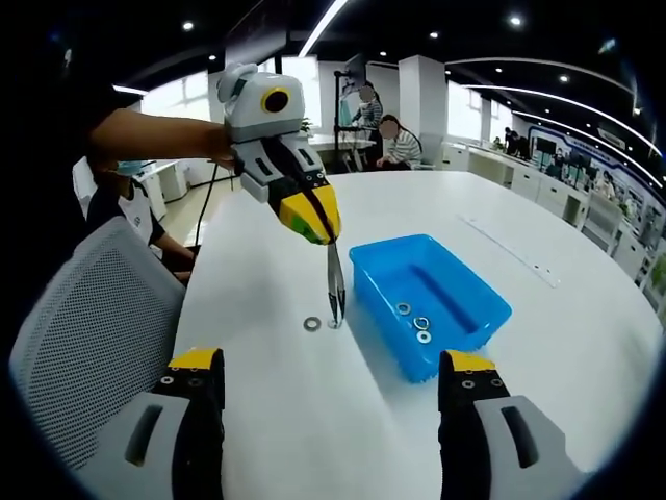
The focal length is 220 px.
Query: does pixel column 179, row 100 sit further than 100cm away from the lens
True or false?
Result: true
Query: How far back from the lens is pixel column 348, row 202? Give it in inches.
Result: 21.2in
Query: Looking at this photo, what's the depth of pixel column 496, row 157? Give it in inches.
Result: 88.7in
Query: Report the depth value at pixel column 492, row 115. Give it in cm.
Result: 377.4cm
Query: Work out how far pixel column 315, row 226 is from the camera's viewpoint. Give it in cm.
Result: 16.9cm
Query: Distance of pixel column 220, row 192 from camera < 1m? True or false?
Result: false
